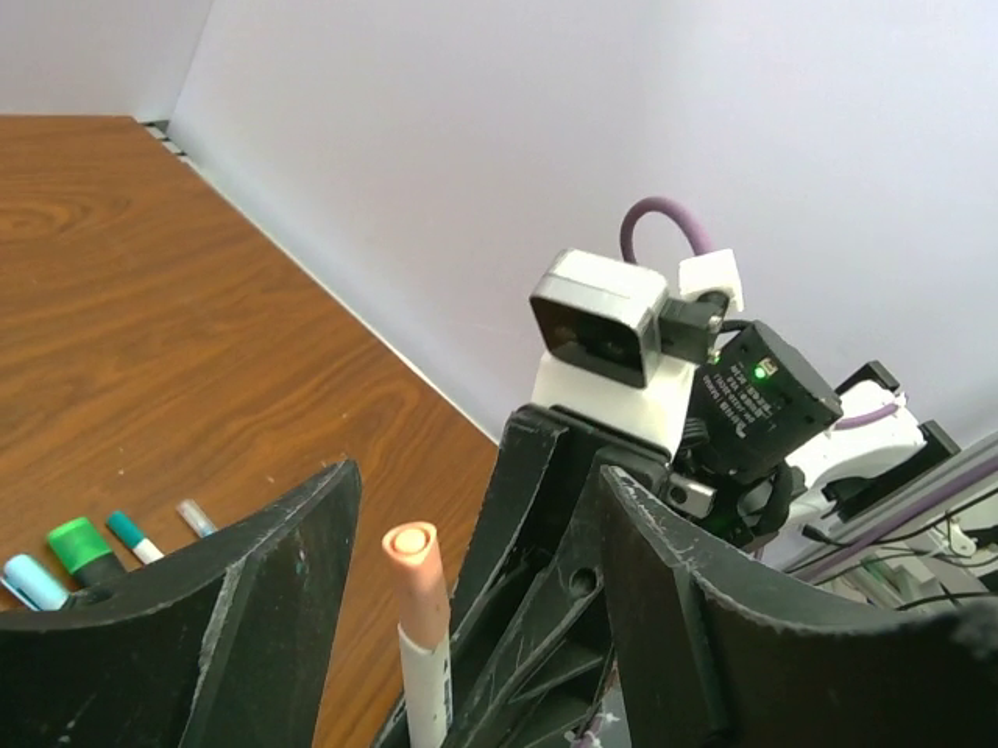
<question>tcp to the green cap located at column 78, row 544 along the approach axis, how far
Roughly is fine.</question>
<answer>Around 11cm</answer>
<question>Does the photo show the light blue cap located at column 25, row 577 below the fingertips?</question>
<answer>Yes</answer>
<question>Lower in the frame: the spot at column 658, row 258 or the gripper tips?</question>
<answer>The gripper tips</answer>
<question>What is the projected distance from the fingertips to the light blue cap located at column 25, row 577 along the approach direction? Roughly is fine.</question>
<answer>Around 8cm</answer>
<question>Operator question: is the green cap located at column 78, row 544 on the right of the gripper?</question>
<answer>No</answer>
